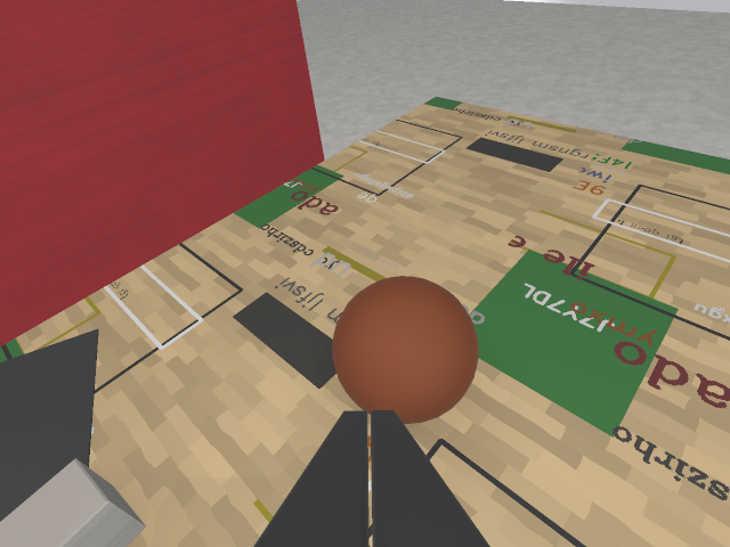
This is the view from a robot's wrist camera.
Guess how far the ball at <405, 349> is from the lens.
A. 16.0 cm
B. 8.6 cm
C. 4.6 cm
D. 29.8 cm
A
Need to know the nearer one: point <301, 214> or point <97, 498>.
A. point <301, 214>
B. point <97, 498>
B
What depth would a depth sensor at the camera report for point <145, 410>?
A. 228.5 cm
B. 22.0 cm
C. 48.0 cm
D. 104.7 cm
B
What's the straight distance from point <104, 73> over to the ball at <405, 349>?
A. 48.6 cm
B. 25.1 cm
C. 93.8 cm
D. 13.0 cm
A
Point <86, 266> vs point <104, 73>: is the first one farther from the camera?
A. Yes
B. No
A
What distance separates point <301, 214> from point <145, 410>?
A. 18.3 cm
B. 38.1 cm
A
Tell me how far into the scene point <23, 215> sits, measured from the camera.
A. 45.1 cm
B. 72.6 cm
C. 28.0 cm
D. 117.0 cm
A
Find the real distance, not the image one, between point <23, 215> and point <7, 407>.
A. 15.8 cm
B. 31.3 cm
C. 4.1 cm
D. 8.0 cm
B
